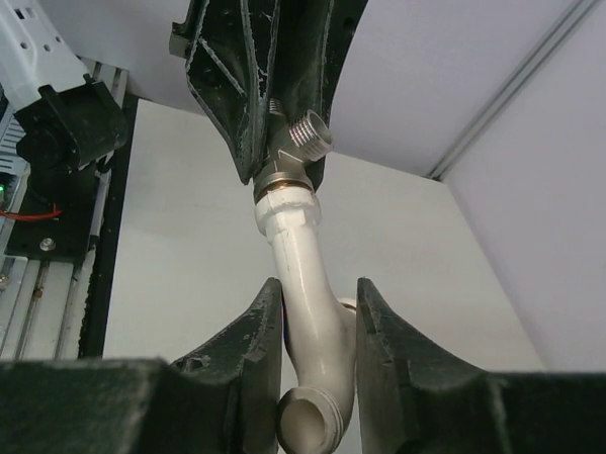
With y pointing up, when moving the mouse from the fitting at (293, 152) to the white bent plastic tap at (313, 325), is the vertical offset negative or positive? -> negative
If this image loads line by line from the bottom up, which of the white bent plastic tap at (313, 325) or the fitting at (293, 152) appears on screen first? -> the white bent plastic tap
